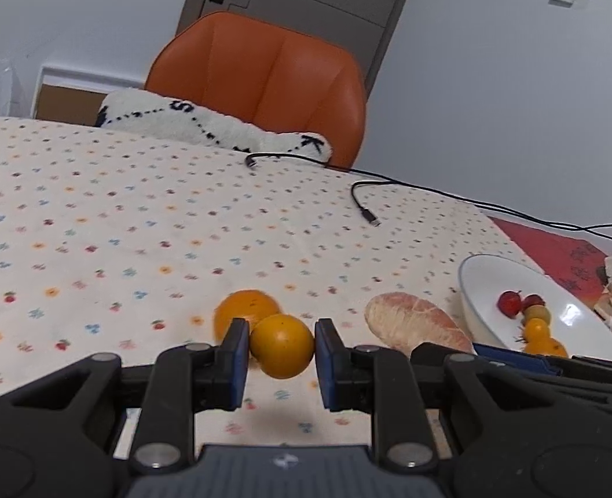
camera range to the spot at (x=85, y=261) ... 250 millimetres
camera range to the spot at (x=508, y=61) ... 1152 millimetres
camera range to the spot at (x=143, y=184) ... 364 millimetres
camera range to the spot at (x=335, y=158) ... 868 millimetres
